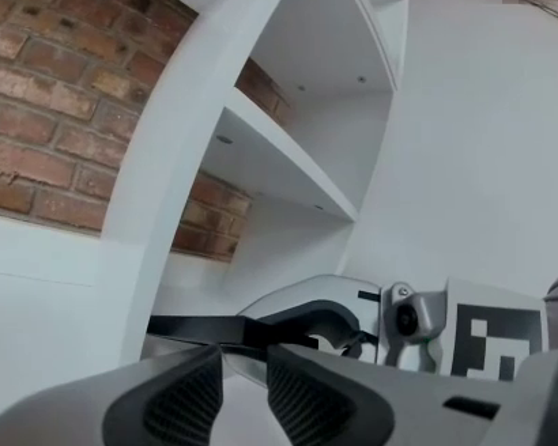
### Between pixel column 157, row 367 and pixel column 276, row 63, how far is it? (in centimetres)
47

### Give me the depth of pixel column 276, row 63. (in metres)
0.35

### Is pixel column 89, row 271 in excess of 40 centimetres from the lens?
no

